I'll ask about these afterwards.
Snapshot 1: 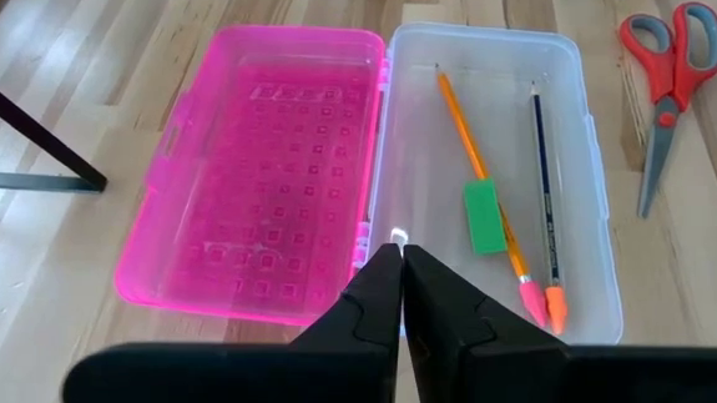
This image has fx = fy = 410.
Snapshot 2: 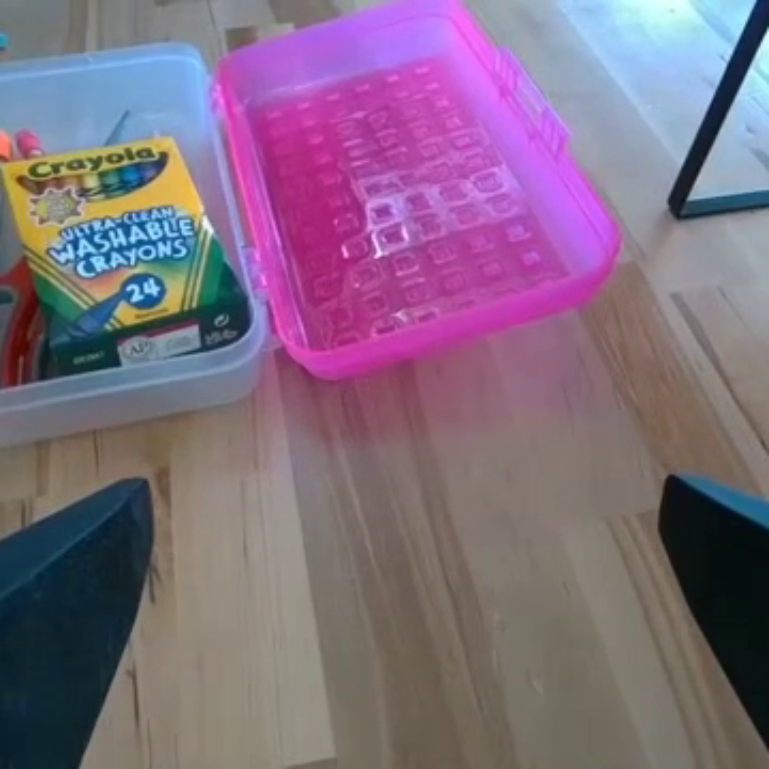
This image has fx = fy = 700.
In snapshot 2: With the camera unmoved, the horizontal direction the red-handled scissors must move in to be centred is right.
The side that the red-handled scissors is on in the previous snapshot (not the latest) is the right.
